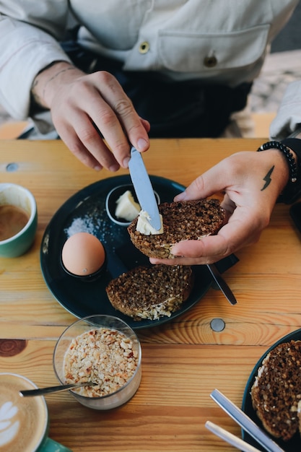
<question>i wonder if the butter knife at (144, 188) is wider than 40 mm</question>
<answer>No</answer>
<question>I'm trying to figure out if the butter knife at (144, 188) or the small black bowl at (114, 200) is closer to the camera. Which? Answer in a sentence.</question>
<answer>Between the butter knife at (144, 188) and the small black bowl at (114, 200), the one that comes first in depth is the butter knife.</answer>
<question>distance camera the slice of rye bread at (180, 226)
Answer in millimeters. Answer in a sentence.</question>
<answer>Measured from the camera, the slice of rye bread at (180, 226) is 679 mm away.</answer>
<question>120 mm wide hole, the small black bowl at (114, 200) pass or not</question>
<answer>Yes</answer>
